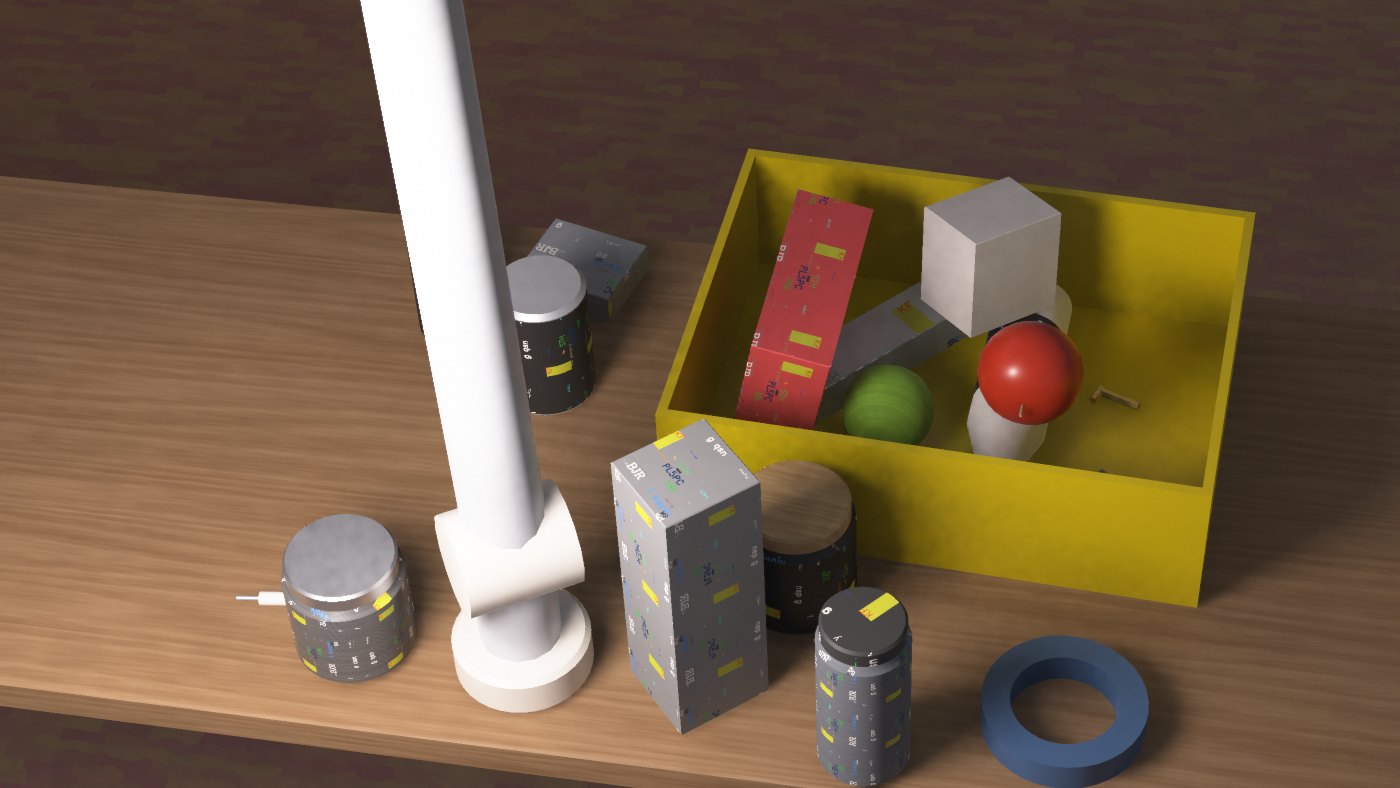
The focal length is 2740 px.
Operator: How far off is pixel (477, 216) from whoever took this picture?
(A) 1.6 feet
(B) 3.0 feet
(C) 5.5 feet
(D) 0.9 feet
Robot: C
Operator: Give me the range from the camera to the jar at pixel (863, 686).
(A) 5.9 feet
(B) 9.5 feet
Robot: A
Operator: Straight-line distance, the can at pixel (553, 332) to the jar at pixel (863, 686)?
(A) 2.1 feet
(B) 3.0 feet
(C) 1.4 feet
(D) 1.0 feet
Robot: C
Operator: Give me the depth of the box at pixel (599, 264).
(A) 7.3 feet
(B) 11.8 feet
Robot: A
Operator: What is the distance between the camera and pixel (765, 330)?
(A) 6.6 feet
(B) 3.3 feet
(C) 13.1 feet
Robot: A
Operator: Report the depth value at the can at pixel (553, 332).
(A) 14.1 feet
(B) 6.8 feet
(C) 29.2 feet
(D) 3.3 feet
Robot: B
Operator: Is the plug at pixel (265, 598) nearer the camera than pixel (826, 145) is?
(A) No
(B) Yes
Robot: B
